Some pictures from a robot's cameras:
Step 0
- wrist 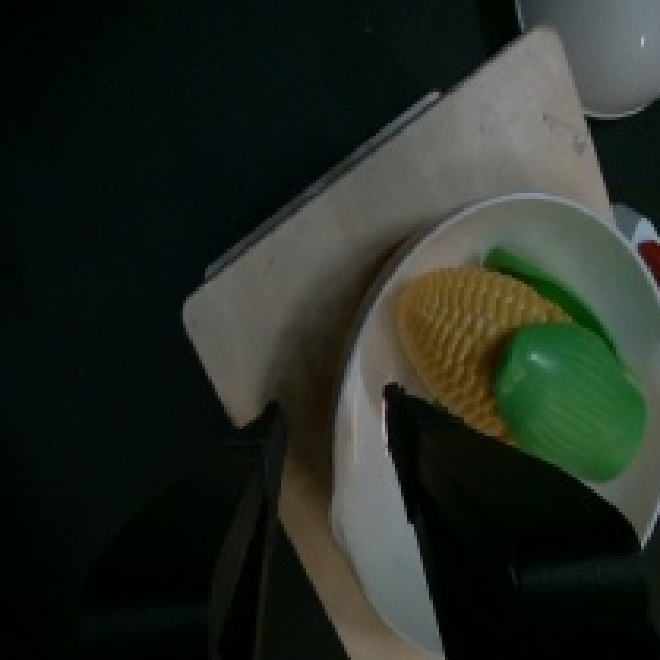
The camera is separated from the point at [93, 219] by 25.5 centimetres.
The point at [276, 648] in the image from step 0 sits 30.0 centimetres from the camera.
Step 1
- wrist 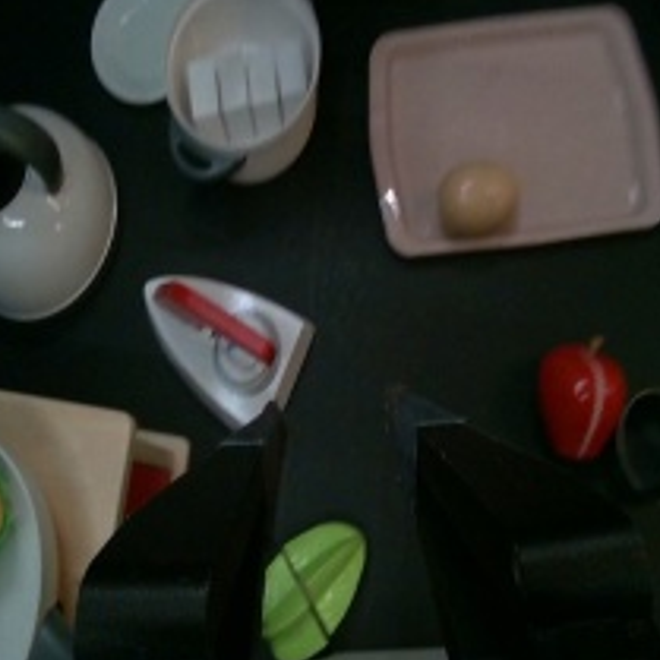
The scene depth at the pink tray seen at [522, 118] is 40.9 centimetres.
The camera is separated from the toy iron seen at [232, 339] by 32.3 centimetres.
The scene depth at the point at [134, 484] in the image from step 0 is 27.6 centimetres.
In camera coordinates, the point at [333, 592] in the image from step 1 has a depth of 31.1 centimetres.
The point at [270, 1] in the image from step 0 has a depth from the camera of 25.7 centimetres.
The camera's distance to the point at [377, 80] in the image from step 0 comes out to 27.1 centimetres.
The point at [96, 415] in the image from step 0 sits 26.8 centimetres from the camera.
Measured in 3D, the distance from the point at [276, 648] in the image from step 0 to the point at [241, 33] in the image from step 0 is 26.6 centimetres.
